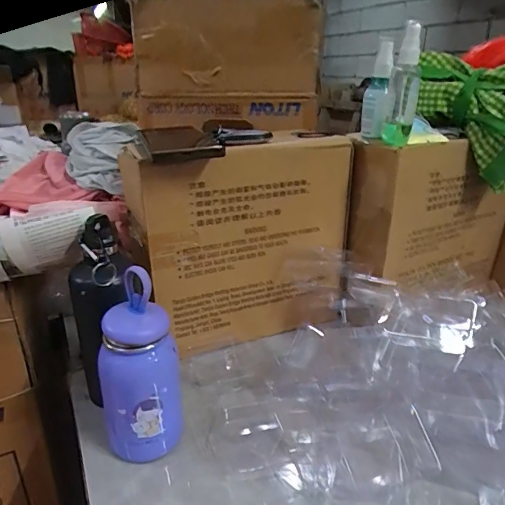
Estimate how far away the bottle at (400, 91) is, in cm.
52.0
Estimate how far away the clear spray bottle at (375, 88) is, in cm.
53.9
